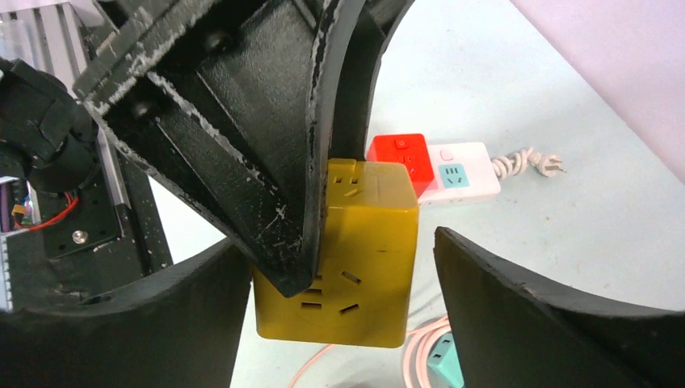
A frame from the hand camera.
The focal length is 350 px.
<question>The white power strip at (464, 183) must be brought in line with the gripper. Does it move left or right in the image?</question>
<answer>Left.</answer>
<question>To reach the white power strip, does the yellow cube adapter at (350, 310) need to go left or right, judging by the image?</question>
<answer>Right.</answer>
<question>Taking the white power strip as the reference, is the yellow cube adapter closer or farther from the camera's point of view?</question>
<answer>Closer.</answer>
<question>Looking from the yellow cube adapter in the image, is the red socket cube at (396, 149) up or down?</question>
<answer>Up.</answer>
<question>i need to know: does the red socket cube at (396, 149) go farther from the camera or closer to the camera when it's moved to the yellow cube adapter?</question>
<answer>Closer.</answer>
